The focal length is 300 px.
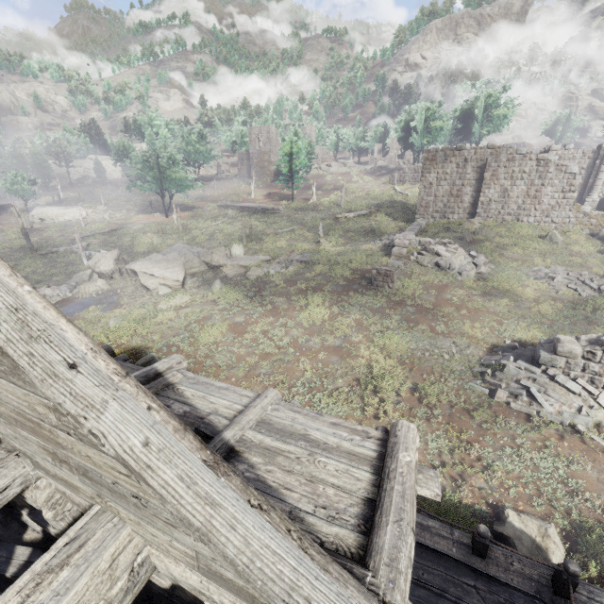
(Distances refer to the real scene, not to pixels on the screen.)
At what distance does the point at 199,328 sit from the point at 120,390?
12.7 m

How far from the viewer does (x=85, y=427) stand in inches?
79.5

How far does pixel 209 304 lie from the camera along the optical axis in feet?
54.5

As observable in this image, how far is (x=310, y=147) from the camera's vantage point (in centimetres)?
5941

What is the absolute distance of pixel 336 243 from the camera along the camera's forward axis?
88.5 feet

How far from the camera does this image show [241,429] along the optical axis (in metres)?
4.18

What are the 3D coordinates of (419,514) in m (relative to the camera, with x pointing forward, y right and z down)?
(5.68, 2.21, 4.01)

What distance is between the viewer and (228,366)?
40.5ft

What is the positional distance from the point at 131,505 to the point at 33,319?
178 centimetres

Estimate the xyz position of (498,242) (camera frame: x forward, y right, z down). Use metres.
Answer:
(22.02, 14.34, -4.37)

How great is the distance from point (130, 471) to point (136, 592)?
6.54ft

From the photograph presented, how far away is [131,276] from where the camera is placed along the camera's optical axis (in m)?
23.8

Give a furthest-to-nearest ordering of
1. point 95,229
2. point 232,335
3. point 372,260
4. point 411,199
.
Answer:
point 95,229 → point 411,199 → point 372,260 → point 232,335

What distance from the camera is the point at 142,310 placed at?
660 inches

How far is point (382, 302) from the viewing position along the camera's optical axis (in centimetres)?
1593

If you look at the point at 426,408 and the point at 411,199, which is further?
the point at 411,199

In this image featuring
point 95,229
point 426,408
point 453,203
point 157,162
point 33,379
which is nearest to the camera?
point 33,379

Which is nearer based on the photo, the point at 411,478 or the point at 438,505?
the point at 411,478

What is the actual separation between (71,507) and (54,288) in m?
24.4

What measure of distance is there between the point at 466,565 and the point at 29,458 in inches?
262

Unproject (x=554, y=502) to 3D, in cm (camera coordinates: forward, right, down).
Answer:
(745, 623, 495)

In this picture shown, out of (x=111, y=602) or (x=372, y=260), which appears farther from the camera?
(x=372, y=260)

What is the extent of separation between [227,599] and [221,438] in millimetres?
1567
